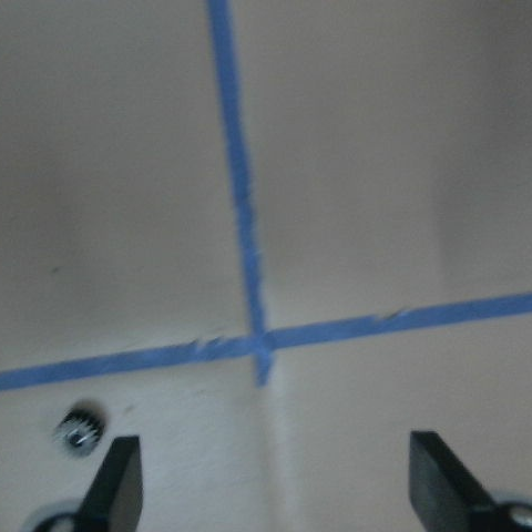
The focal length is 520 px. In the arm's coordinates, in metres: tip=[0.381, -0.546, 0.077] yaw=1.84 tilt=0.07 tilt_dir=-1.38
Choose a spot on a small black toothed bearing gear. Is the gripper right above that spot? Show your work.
Small black toothed bearing gear: pixel (79, 432)
Going straight down, the gripper lands at: (272, 364)
Offset right in the image ≈ -0.099 m
Offset up in the image ≈ -0.036 m
Image right, in the arm's axes = (cos(yaw), sin(yaw)) = (cos(1.84), sin(1.84)) = (-0.266, 0.964)
Image up, in the arm's axes = (-sin(yaw), cos(yaw)) = (-0.964, -0.266)
Move = offset right × image right + offset up × image up = -0.099 × (-0.266, 0.964) + (-0.036) × (-0.964, -0.266) = (0.061, -0.086) m
Goal = tip + move = (0.381, -0.546) + (0.061, -0.086) = (0.442, -0.632) m
Length of the move = √(0.061² + (-0.086)²) = 0.105 m
Lined up (within 0.02 m)? 0.105 ≥ 0.02, so no
